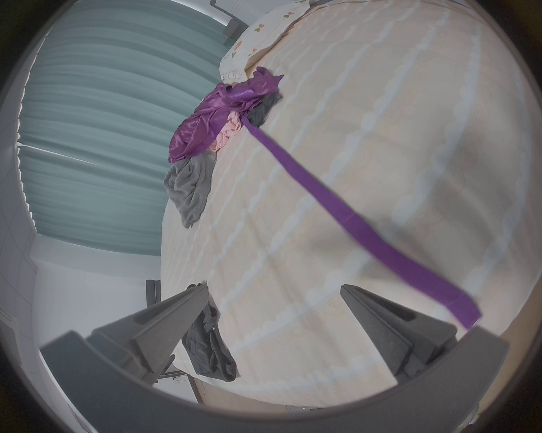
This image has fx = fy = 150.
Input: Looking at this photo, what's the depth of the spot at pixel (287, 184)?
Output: Looks like 7.0 inches.
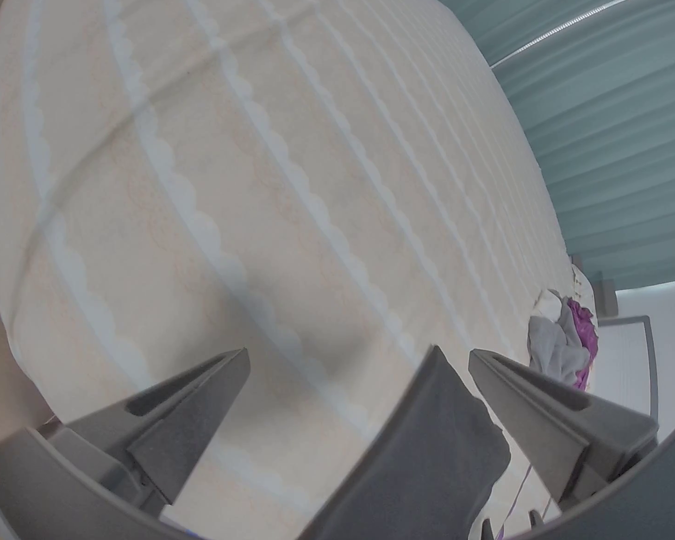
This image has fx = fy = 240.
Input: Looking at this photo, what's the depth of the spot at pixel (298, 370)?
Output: Looks like 6.2 inches.
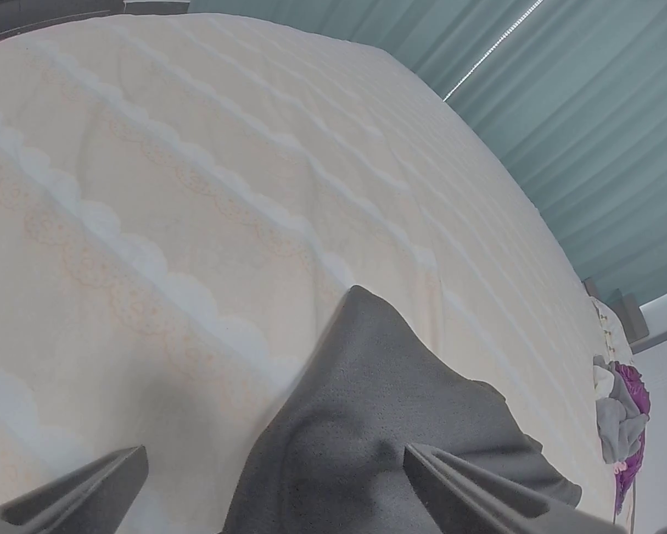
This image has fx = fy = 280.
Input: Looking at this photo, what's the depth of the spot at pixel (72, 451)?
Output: Looks like 2.1 inches.
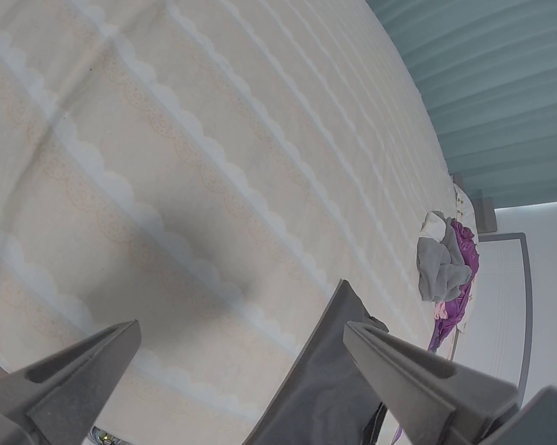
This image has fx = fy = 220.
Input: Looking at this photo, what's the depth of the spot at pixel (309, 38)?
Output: Looks like 11.7 inches.
